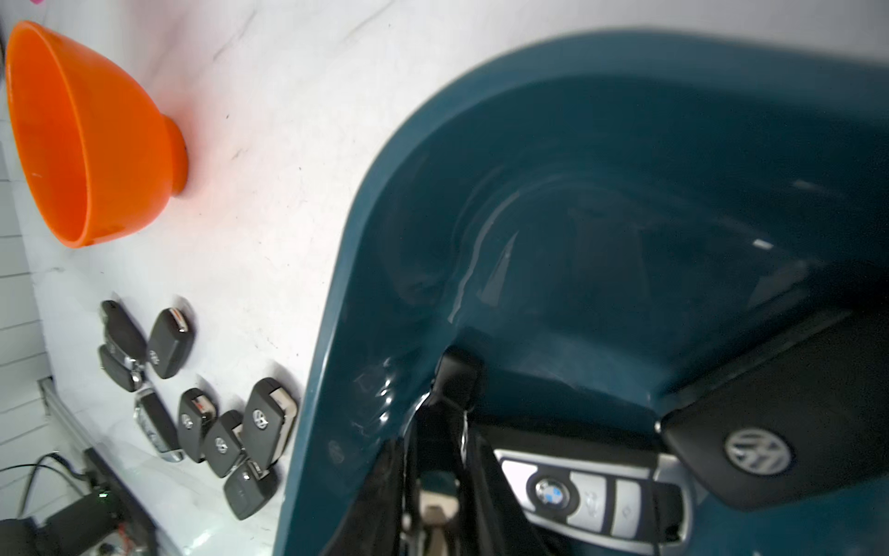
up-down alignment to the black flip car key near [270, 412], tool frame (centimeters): 7.4 down
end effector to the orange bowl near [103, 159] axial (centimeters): 10.6
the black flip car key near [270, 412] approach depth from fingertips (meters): 0.080
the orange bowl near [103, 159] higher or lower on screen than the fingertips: higher
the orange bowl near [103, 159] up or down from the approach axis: up
